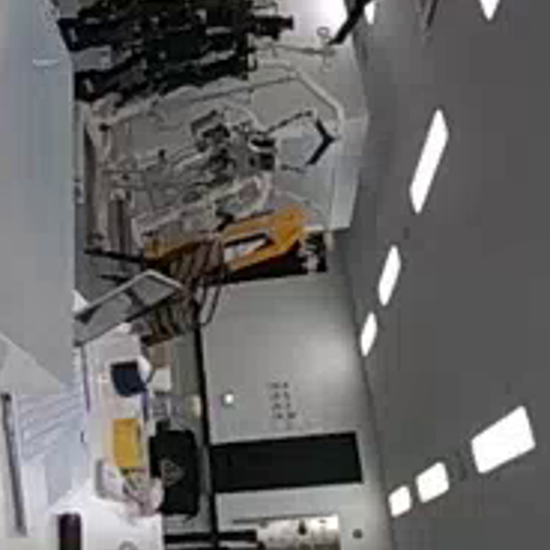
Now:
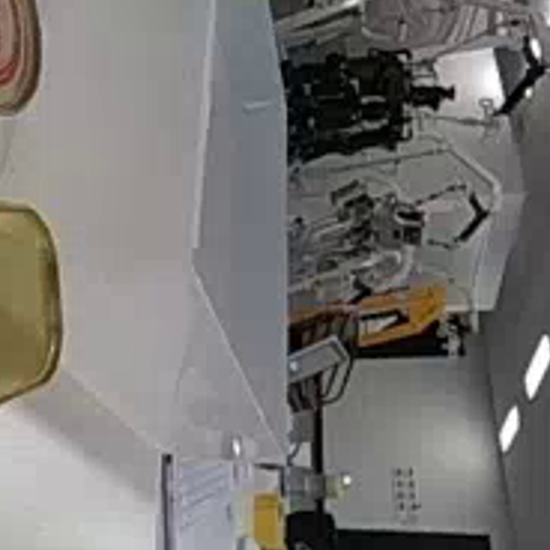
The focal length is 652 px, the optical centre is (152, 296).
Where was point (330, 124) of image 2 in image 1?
[179, 56]
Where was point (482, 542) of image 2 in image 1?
[350, 438]
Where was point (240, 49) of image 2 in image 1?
[16, 9]
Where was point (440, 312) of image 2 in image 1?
[301, 232]
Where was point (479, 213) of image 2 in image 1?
[325, 138]
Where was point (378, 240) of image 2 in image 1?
[235, 168]
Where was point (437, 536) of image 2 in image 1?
[310, 438]
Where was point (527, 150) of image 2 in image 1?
[370, 76]
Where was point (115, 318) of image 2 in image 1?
out of view
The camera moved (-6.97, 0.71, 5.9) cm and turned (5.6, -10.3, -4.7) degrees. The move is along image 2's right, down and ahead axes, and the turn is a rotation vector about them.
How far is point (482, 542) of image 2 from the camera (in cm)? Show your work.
Match in image 1: (350, 438)
Lens distortion: small
With the camera's turn undone = (350, 438) rotated by (-5.6, 10.3, 4.7) degrees = (478, 543)
Parallax in x = 478 - 482 = -4 px, too small to triangulate
Estimated depth ≈ 681.4 cm
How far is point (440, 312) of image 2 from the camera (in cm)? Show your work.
Match in image 1: (301, 232)
Lens distortion: small
With the camera's turn undone = (301, 232) rotated by (-5.6, 10.3, 4.7) degrees = (433, 312)
Parallax in x = 433 - 440 = -7 px, too small to triangulate
Estimated depth ≈ 578.4 cm
